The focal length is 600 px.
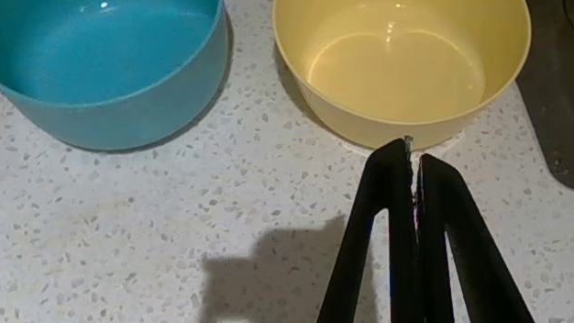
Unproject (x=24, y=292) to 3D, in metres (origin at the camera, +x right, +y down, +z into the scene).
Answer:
(-0.119, 0.060, 0.285)

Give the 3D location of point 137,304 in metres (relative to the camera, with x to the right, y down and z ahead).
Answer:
(-0.067, 0.065, 0.280)

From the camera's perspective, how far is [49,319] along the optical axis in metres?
0.278

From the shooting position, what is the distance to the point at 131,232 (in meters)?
0.297

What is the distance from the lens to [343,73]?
0.331 metres

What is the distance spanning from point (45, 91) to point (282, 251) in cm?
15.1

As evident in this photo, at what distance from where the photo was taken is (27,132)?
1.066 feet

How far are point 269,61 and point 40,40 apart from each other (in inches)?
4.75

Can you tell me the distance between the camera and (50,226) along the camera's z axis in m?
0.300

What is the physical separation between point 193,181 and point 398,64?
0.417 feet

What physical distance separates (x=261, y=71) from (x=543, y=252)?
0.576ft

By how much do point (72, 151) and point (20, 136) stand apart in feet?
0.096

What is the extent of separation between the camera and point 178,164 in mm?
313

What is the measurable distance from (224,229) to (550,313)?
0.159 metres

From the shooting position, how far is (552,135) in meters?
0.312

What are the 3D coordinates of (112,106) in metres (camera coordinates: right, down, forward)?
(-0.074, -0.023, 0.268)

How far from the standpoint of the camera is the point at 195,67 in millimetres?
278

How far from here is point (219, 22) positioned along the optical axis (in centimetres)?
28.2
